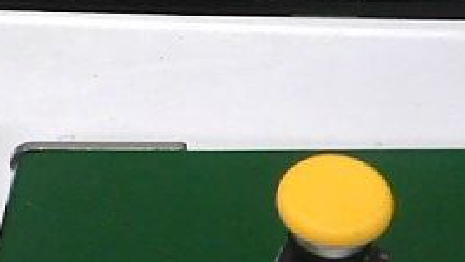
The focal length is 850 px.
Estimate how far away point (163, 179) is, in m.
0.379
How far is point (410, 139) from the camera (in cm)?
49.4
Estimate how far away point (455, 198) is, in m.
0.375
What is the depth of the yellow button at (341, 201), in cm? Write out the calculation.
Real size ≈ 3.7 cm
Edge pixels: (278, 201), (392, 201)
Apparent size = 392 − 278 = 114 px
Depth = focal length × real size / apparent size = 850 × 3.7 / 114 = 27.6 cm
